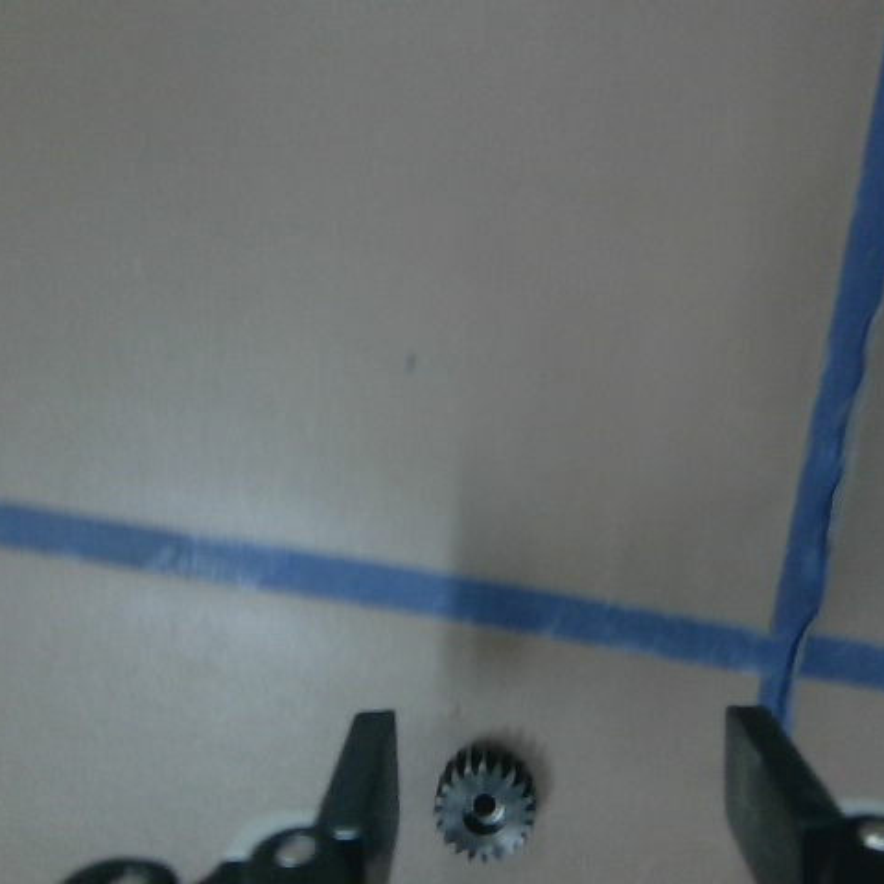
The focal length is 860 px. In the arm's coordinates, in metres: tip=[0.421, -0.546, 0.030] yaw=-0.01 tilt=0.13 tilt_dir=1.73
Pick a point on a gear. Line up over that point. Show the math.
Gear: pixel (485, 800)
Where the gripper would land: (552, 704)
Offset right in the picture ≈ -0.016 m
Offset up in the picture ≈ -0.021 m
Picture right, in the arm's axes = (cos(yaw), sin(yaw)) = (cos(-0.01), sin(-0.01)) = (1.000, -0.010)
Picture up, in the arm's axes = (-sin(yaw), cos(yaw)) = (0.010, 1.000)
Move = offset right * picture right + offset up * picture up = -0.016 * (1.000, -0.010) + (-0.021) * (0.010, 1.000) = (-0.016, -0.021) m
Target = tip + move = (0.421, -0.546) + (-0.016, -0.021) = (0.405, -0.567) m
Distance to move = sqrt((-0.016)^2 + (-0.021)^2) = 0.026 m
Already lined up (within 0.02 m)? 0.026 >= 0.02, so no
